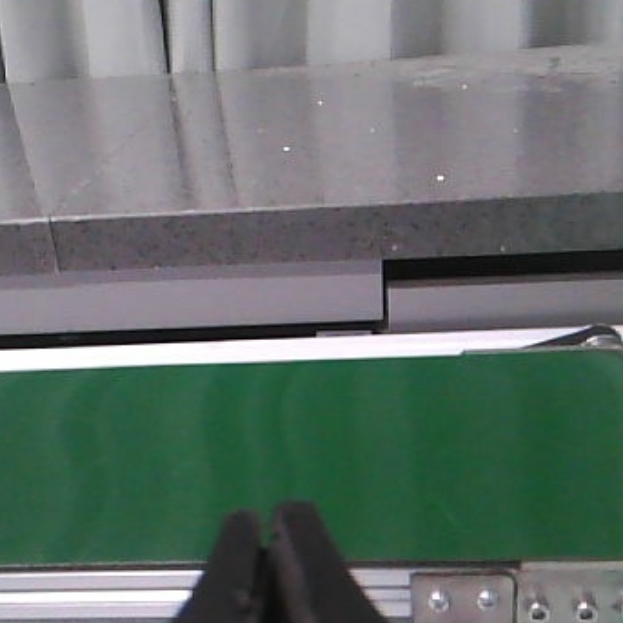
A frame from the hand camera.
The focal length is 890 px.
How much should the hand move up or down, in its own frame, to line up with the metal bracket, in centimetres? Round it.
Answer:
12 down
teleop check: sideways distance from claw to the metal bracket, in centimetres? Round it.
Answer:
6 to the right
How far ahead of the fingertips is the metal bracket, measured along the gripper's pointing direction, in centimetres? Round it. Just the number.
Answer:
15
